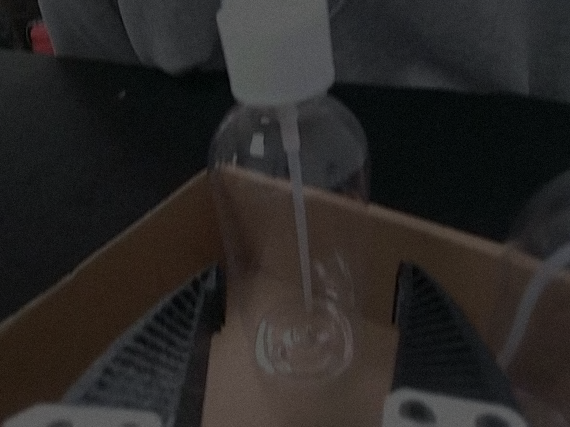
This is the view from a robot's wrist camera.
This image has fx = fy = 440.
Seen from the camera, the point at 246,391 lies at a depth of 15.9 cm.
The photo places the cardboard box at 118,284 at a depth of 14.6 cm.
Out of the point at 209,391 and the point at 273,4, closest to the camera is the point at 273,4.
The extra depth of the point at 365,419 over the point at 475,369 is 6.1 cm.
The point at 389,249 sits 14.0 cm from the camera.
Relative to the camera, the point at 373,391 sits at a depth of 15.5 cm.
